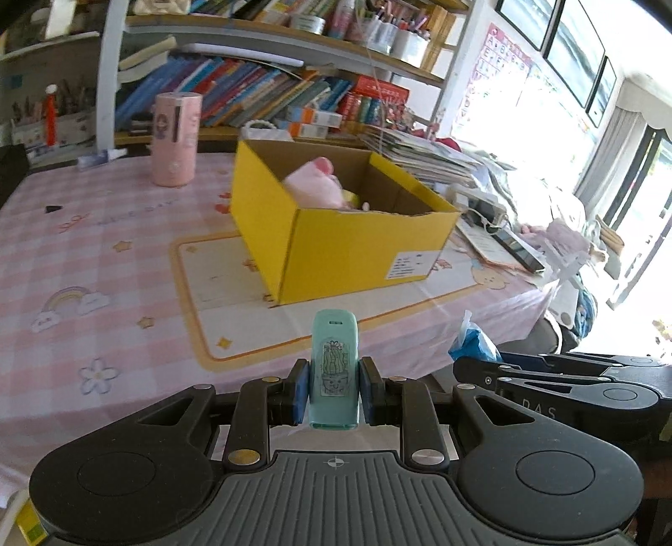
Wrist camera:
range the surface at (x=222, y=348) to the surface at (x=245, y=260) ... 14.5cm
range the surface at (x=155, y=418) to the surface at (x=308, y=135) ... 85.9cm
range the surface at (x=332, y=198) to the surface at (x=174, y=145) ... 33.5cm
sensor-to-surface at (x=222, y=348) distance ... 28.1cm
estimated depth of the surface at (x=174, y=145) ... 44.0cm
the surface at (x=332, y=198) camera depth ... 31.3cm
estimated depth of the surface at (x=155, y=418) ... 7.1cm
